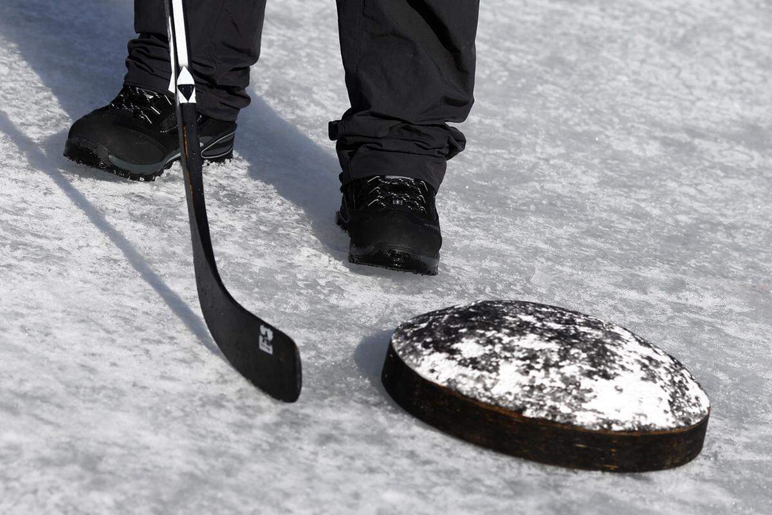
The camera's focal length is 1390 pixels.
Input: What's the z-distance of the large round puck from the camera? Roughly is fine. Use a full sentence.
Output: Seen from the camera, the large round puck lies at a depth of 5 ft.
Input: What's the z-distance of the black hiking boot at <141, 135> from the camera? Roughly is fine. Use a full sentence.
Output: Seen from the camera, the black hiking boot at <141, 135> lies at a depth of 7 ft.
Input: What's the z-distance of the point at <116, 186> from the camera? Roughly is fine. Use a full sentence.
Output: Seen from the camera, the point at <116, 186> lies at a depth of 7 ft.
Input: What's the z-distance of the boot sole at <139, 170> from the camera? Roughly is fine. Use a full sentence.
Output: Seen from the camera, the boot sole at <139, 170> lies at a depth of 7 ft.
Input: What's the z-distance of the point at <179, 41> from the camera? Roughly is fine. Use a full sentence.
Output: Seen from the camera, the point at <179, 41> lies at a depth of 6 ft.
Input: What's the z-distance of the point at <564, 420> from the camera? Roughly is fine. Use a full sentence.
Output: Seen from the camera, the point at <564, 420> lies at a depth of 5 ft.
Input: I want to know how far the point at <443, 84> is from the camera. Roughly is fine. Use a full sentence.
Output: From the look of it, the point at <443, 84> is 7 ft from the camera.
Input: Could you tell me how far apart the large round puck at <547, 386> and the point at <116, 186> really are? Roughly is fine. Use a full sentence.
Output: The real-world distance between the large round puck at <547, 386> and the point at <116, 186> is approximately 3 ft.
